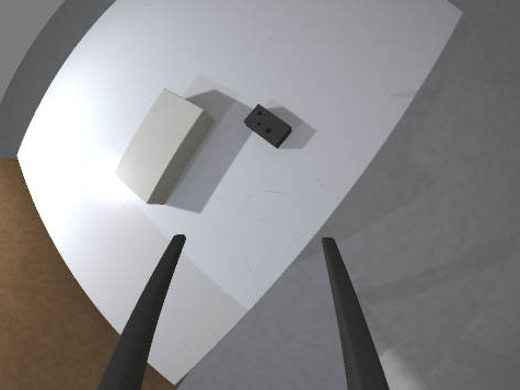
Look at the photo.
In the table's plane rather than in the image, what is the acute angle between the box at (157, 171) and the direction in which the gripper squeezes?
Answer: 58 degrees
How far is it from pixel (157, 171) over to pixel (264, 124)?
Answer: 16.6 centimeters
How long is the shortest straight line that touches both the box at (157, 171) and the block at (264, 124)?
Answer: 5.1 centimeters
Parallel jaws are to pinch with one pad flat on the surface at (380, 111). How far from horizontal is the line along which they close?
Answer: 90 degrees
